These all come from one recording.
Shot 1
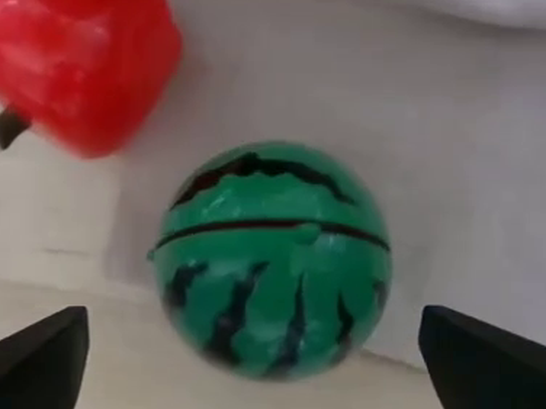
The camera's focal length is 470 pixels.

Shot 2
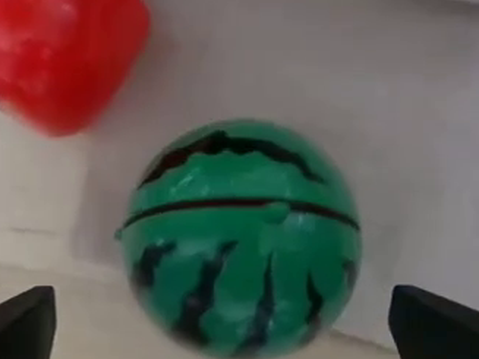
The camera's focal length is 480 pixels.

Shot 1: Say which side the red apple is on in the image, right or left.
left
